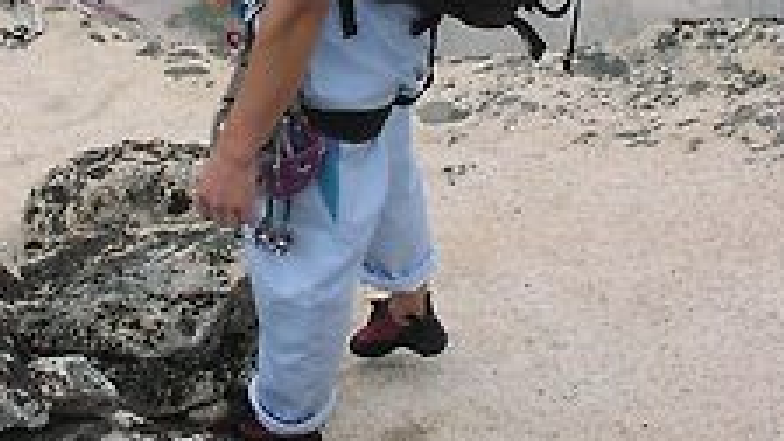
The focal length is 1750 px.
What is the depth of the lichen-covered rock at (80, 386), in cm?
369.9
